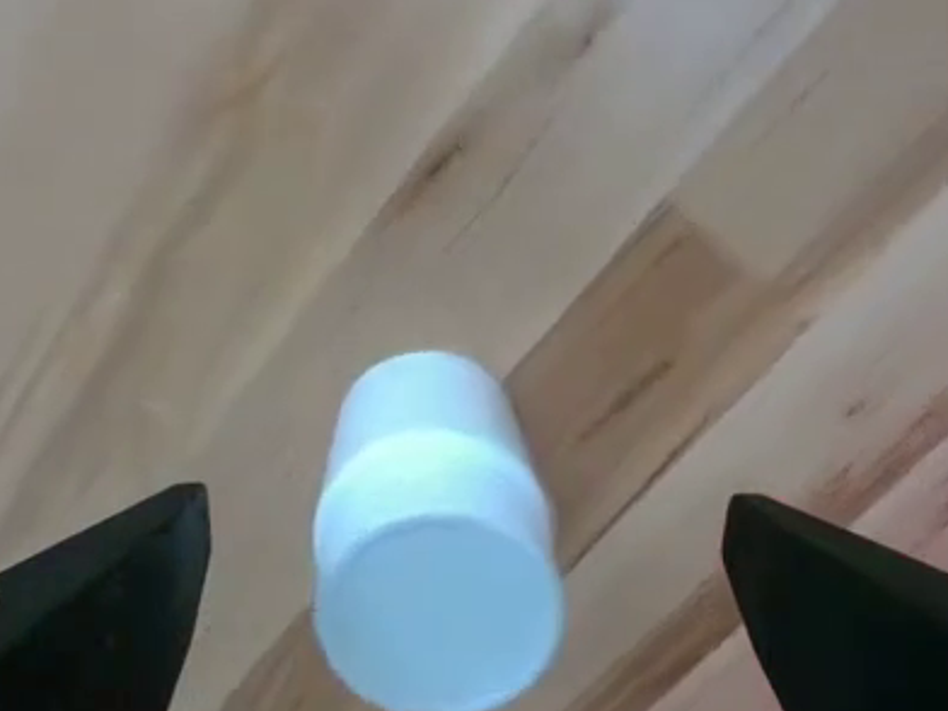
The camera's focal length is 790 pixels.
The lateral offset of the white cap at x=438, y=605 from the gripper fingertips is six millimetres left.
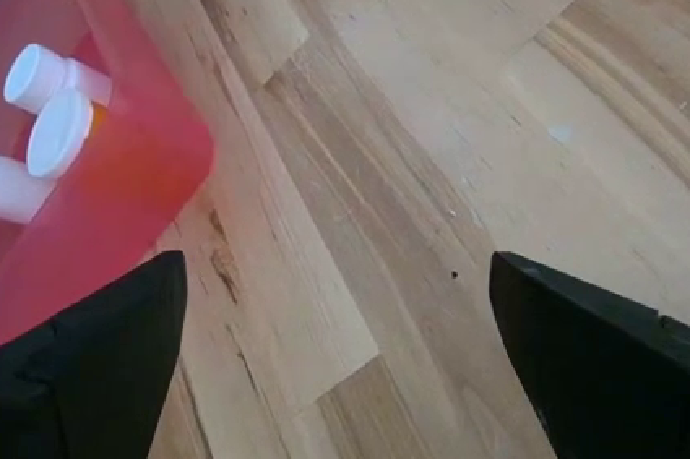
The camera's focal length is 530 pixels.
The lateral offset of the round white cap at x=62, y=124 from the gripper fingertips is one hundred eighteen millimetres left.
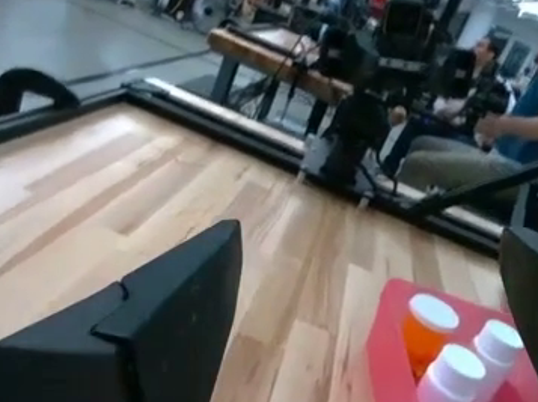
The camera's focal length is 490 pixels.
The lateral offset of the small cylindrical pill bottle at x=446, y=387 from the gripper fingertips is seventy-three millimetres right.
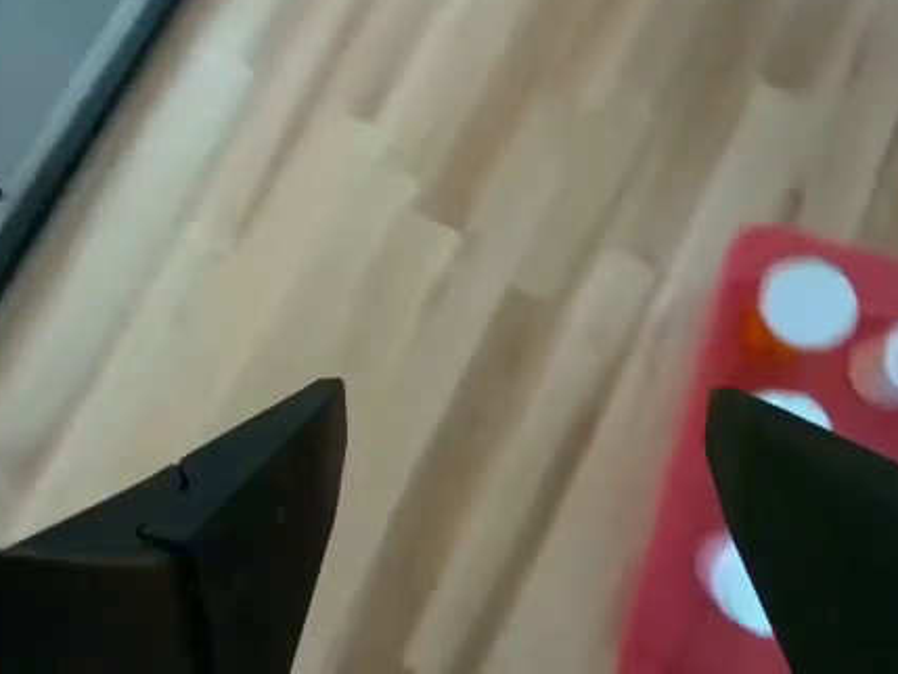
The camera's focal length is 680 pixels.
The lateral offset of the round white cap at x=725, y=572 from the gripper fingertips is one hundred twenty-six millimetres right.
